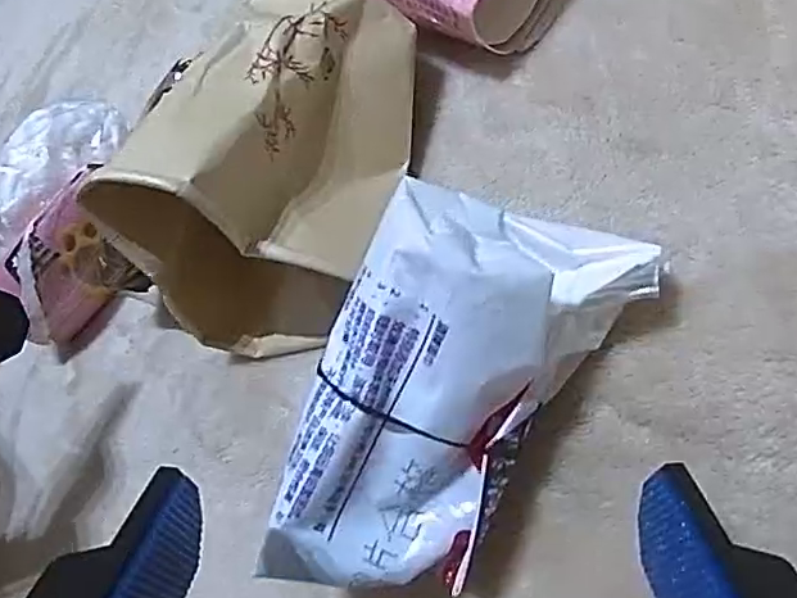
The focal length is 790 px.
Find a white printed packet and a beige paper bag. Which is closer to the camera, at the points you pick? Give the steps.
White printed packet: at (466, 317), depth ≈ 12.5 cm
Beige paper bag: at (252, 184), depth ≈ 15.8 cm
Depths: 12.5 < 15.8
Closer: white printed packet
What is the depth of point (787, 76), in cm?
14.4
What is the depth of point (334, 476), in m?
0.135
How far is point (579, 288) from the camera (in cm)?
13.2
